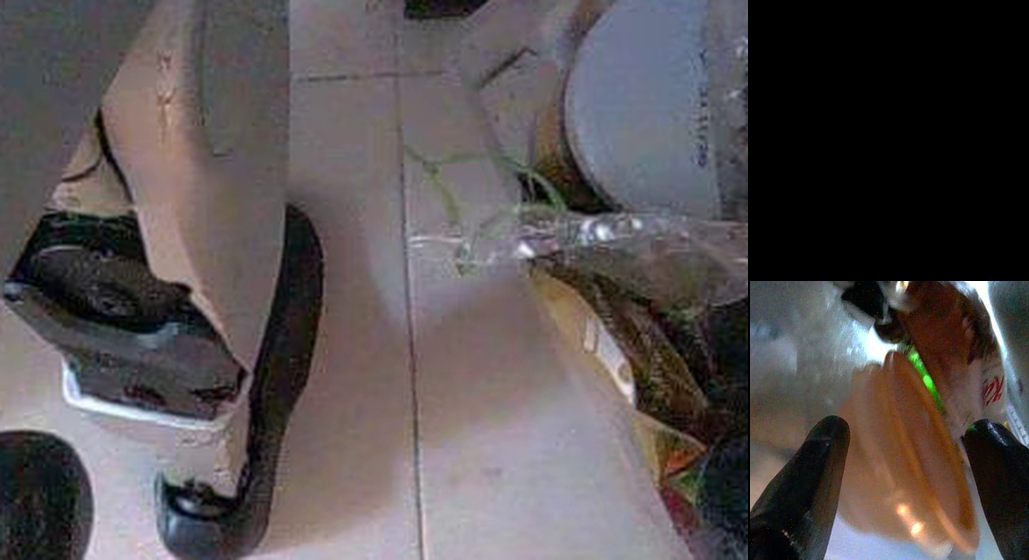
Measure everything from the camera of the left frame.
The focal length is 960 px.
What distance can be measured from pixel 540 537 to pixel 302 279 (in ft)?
0.667

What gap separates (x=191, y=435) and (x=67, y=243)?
0.123m

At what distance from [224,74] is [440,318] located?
0.365m

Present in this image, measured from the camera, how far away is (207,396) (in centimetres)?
34.1

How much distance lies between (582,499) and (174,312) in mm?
336

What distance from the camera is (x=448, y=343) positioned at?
0.570 meters

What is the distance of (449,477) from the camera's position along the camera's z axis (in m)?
0.553

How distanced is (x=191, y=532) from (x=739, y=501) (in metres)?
0.471

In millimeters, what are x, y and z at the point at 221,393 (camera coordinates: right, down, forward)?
(-54, 40, 341)

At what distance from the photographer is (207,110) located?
0.217 metres

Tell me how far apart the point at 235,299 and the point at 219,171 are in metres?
0.065

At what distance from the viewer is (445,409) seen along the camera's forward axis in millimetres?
562

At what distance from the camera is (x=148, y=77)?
0.199m

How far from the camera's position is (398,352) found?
0.571 m

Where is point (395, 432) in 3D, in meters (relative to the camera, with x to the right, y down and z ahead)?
(0.012, 0.091, 0.561)

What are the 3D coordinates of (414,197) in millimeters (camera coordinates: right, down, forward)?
(24, -48, 582)

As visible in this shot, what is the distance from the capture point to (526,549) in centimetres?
54.2

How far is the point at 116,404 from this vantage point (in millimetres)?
354
